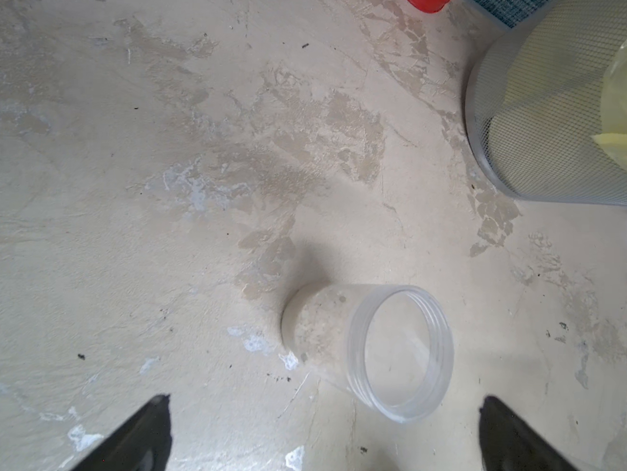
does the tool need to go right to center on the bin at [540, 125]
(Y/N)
Y
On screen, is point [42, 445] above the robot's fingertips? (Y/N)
N
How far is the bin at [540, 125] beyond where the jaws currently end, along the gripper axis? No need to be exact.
around 10 in
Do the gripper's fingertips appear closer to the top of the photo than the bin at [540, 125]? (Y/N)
N
